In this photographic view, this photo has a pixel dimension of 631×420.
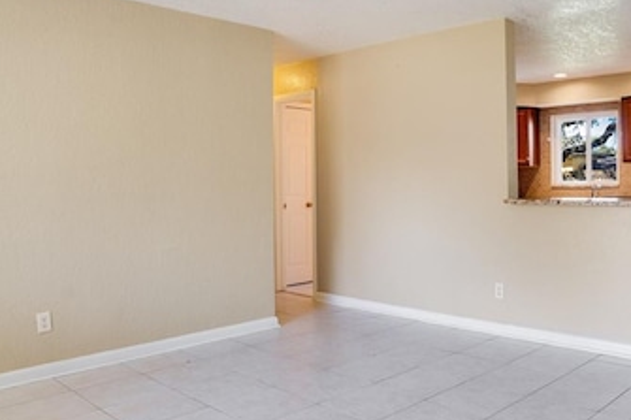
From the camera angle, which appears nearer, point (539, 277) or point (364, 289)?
point (539, 277)

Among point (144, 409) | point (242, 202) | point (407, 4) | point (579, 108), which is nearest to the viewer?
point (144, 409)

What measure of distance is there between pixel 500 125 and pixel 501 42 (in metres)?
0.66

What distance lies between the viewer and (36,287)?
408cm

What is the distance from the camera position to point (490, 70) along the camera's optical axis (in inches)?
175

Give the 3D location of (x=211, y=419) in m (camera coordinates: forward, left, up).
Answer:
(3.24, 0.50, -1.07)

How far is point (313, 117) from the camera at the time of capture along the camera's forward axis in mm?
6060

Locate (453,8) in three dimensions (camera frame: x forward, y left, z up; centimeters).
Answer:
(413, -103, 150)

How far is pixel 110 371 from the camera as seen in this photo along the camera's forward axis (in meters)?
4.18

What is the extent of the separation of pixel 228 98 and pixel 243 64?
320 mm

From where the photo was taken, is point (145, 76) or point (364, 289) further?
point (364, 289)

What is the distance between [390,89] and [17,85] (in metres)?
2.84

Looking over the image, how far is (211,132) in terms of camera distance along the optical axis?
15.6 feet

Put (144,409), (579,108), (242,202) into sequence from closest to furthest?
1. (144,409)
2. (242,202)
3. (579,108)

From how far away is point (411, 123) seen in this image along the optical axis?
5.09 m

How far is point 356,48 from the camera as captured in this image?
5.47m

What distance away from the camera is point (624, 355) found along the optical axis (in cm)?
378

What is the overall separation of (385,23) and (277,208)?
282 centimetres

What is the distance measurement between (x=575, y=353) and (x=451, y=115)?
212cm

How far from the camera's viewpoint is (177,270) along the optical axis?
4634mm

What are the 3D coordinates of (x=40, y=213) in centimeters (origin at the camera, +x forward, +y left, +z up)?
(408, 169, -1)

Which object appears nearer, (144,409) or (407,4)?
(144,409)

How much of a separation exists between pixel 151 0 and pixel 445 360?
325 cm
